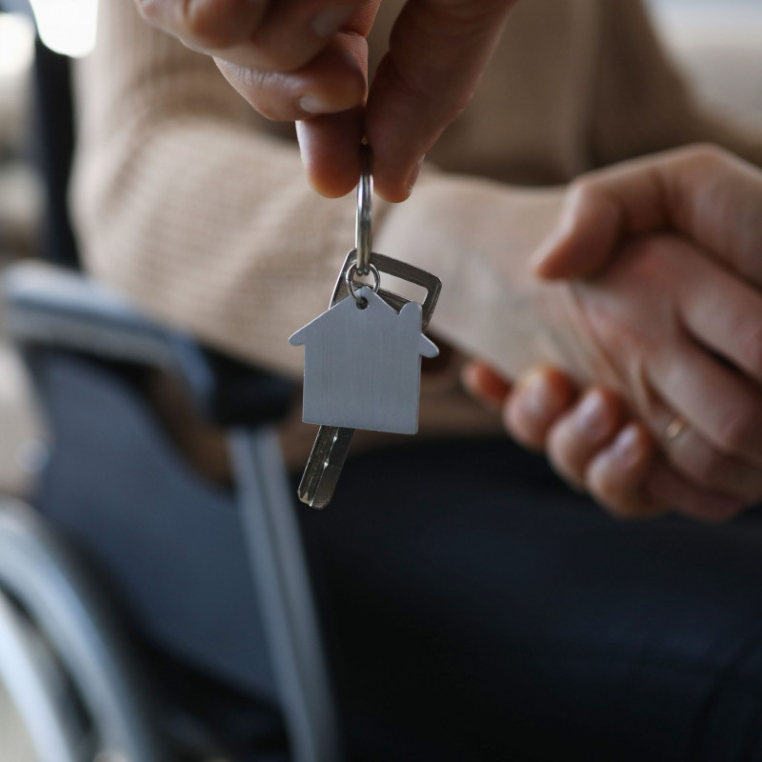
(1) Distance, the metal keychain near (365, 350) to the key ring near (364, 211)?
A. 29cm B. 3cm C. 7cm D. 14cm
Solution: B
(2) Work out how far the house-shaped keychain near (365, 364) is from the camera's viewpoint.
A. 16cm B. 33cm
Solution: B
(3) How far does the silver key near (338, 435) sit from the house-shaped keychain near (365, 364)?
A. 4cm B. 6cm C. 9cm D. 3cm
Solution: D
